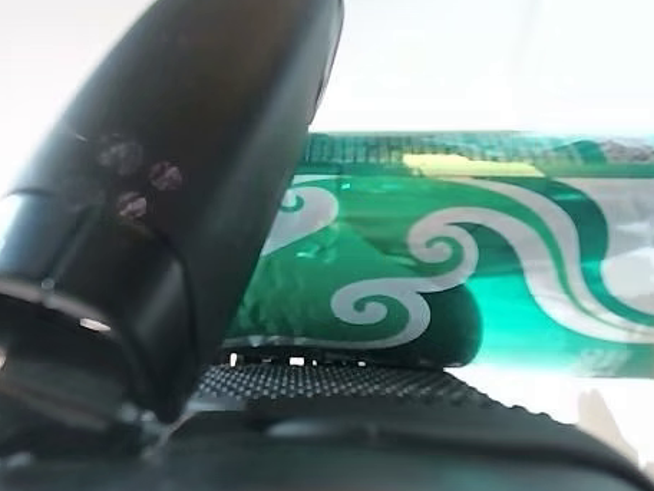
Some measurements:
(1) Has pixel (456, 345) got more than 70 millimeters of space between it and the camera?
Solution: yep
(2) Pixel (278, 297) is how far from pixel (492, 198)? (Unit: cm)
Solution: 4.4 centimeters
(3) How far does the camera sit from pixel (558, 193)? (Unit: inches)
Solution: 3.5 inches
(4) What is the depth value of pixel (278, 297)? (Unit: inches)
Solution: 3.3 inches
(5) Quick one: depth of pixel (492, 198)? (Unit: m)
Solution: 0.085 meters
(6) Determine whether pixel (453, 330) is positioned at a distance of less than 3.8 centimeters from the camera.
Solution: nope
